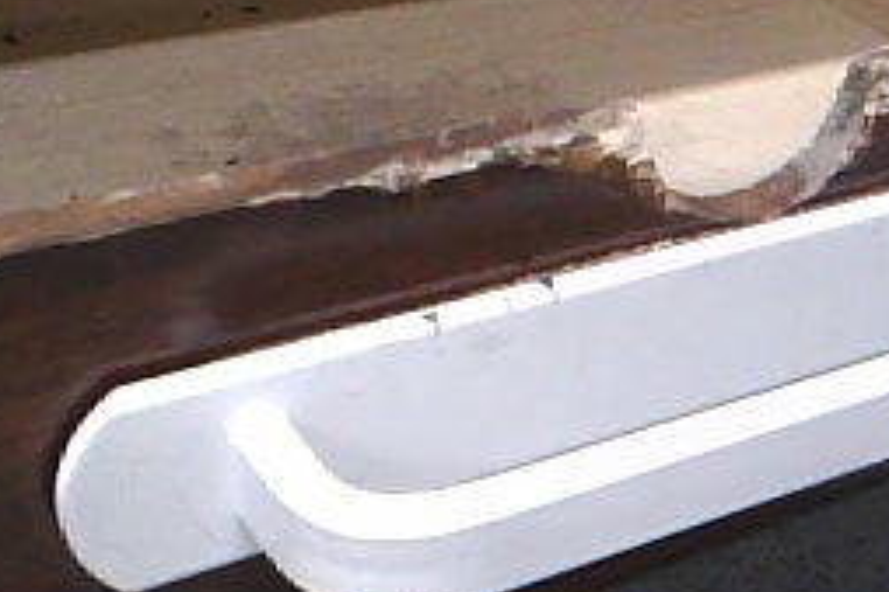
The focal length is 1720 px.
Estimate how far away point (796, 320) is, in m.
0.26
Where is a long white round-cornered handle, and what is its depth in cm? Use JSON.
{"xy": [393, 457], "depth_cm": 22.8}
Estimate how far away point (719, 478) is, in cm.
22.4
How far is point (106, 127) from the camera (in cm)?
37.4
